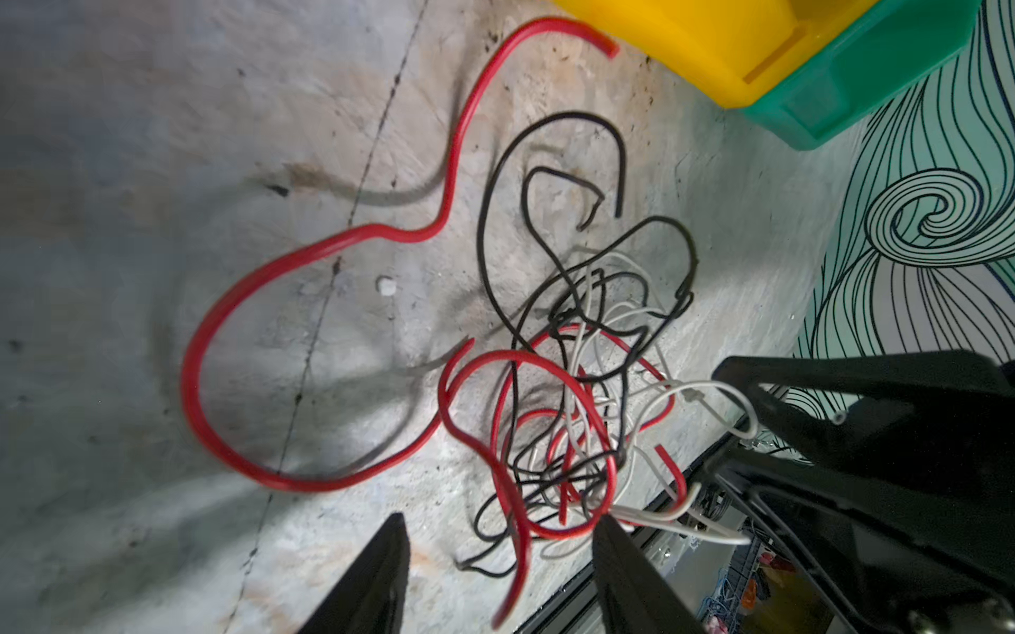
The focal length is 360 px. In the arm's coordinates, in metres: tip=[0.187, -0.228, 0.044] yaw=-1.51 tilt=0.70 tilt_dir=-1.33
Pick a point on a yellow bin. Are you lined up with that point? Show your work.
Yellow bin: at (735, 47)
Where the gripper would land, going straight down: (497, 532)
Error right in the image ≈ 0.098 m
Error up in the image ≈ 0.120 m
Image right, in the arm's axes = (cos(yaw), sin(yaw)) = (cos(-1.51), sin(-1.51)) = (0.061, -0.998)
Image up, in the arm's axes = (-sin(yaw), cos(yaw)) = (0.998, 0.061)
Move = error right × image right + error up × image up = 0.098 × (0.061, -0.998) + 0.120 × (0.998, 0.061) = (0.126, -0.090) m
Goal = tip + move = (0.187, -0.228) + (0.126, -0.090) = (0.313, -0.318) m
Distance to move = √(0.126² + (-0.090)²) = 0.155 m
Lined up (within 0.02 m)? 0.155 ≥ 0.02, so no
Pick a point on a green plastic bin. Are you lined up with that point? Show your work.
Green plastic bin: at (907, 34)
Where the gripper would land, going straight down: (497, 532)
Error right in the image ≈ 0.251 m
Error up in the image ≈ 0.149 m
Image right, in the arm's axes = (cos(yaw), sin(yaw)) = (cos(-1.51), sin(-1.51)) = (0.061, -0.998)
Image up, in the arm's axes = (-sin(yaw), cos(yaw)) = (0.998, 0.061)
Move = error right × image right + error up × image up = 0.251 × (0.061, -0.998) + 0.149 × (0.998, 0.061) = (0.164, -0.241) m
Goal = tip + move = (0.187, -0.228) + (0.164, -0.241) = (0.351, -0.469) m
Distance to move = √(0.164² + (-0.241)²) = 0.292 m
Lined up (within 0.02 m)? 0.292 ≥ 0.02, so no
